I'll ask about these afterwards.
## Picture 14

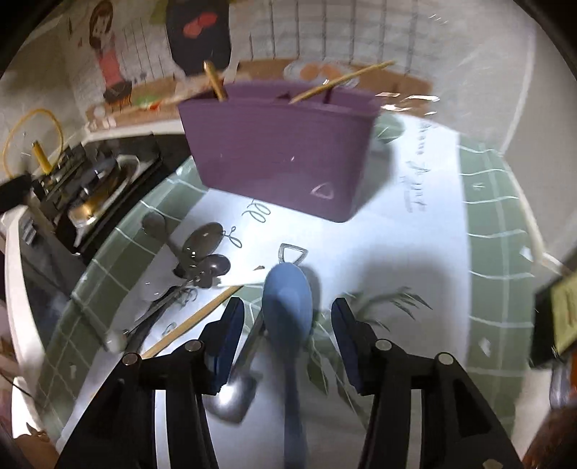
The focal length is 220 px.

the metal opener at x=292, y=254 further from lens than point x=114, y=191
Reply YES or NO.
NO
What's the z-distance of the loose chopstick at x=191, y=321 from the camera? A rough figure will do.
~15cm
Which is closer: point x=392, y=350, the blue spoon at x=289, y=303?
Point x=392, y=350
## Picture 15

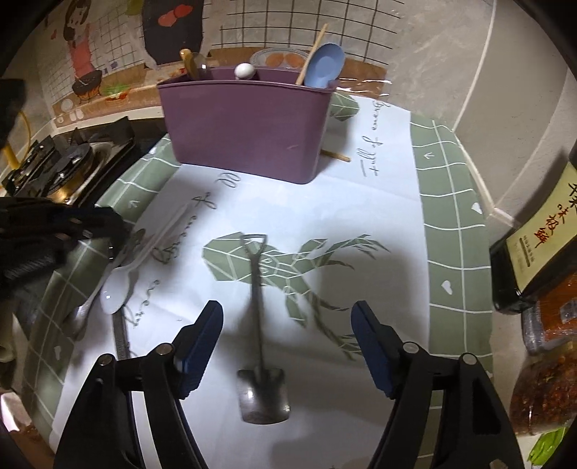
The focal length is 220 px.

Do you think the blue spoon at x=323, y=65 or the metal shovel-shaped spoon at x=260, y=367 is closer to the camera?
The metal shovel-shaped spoon
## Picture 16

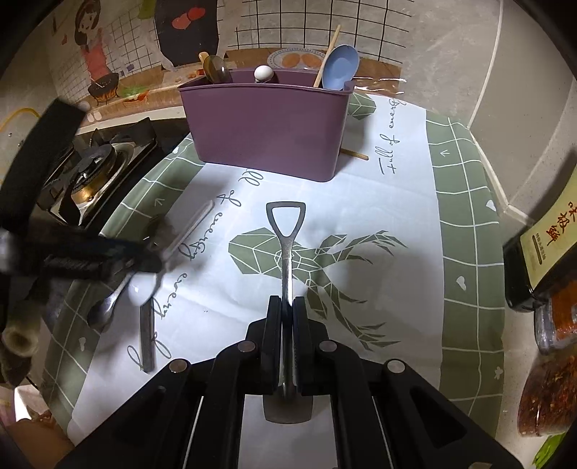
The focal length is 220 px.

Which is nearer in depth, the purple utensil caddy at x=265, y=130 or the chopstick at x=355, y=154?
The purple utensil caddy
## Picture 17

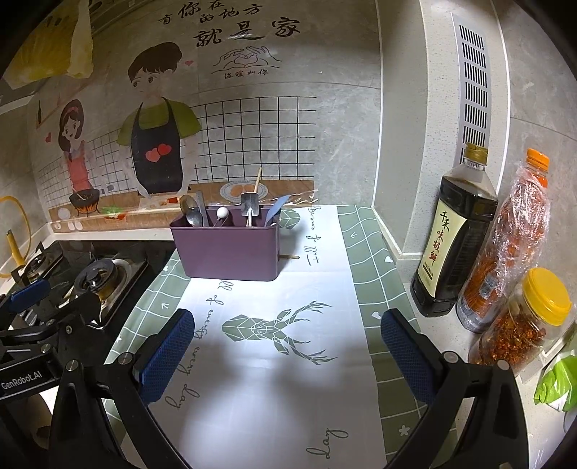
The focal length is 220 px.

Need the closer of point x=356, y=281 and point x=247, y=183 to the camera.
Point x=356, y=281
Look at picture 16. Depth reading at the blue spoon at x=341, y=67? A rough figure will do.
~18cm
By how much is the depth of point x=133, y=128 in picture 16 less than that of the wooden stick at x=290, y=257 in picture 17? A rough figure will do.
19cm
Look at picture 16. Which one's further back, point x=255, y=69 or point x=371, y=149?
Point x=371, y=149
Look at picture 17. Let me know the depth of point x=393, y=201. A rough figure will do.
~39cm
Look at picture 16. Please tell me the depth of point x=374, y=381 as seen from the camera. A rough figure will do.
~6cm
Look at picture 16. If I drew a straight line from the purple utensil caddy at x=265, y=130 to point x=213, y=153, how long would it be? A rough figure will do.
~8cm
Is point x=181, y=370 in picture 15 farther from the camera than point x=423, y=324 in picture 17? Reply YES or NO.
NO
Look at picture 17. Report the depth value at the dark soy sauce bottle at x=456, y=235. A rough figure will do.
~22cm
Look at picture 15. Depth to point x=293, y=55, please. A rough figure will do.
~26cm
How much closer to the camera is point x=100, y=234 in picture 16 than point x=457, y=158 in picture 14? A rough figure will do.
3cm
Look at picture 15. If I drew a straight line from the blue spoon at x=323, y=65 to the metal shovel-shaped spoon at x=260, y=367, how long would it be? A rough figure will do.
~28cm
